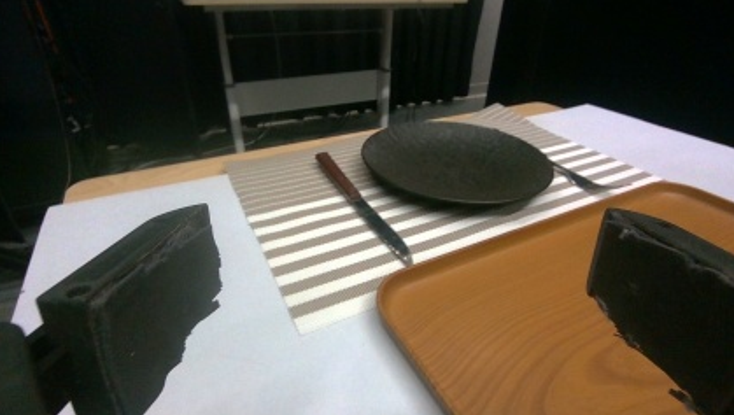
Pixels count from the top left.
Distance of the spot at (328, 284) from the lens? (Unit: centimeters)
roughly 28.2 centimeters
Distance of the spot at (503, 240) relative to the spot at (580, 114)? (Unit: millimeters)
roughly 445 millimeters
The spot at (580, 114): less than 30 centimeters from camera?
no
